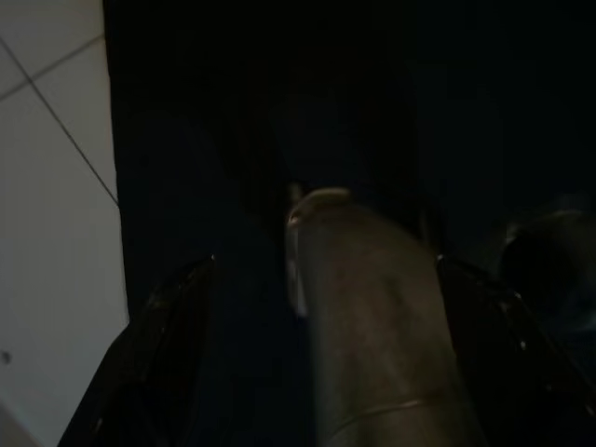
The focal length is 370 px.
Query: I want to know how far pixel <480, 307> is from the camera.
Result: That's 8.6 cm.
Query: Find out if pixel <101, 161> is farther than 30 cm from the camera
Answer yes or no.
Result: Yes
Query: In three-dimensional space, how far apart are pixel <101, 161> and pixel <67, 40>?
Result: Around 18.4 cm, point to point.
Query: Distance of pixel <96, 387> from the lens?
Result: The depth is 6.5 cm.
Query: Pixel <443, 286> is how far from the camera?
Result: Roughly 10.5 cm from the viewpoint.
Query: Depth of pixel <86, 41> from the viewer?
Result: Roughly 56.7 cm.
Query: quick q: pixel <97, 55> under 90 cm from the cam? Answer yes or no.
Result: Yes
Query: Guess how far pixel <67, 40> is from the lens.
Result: I'd estimate 56.6 cm.
